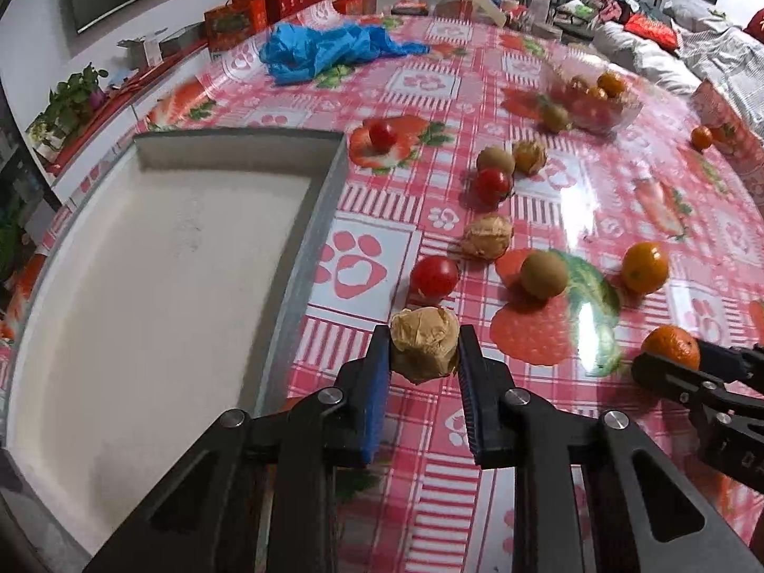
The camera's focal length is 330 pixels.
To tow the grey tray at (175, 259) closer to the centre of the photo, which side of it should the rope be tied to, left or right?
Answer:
right
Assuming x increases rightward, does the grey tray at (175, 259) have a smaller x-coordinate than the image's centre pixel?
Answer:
yes
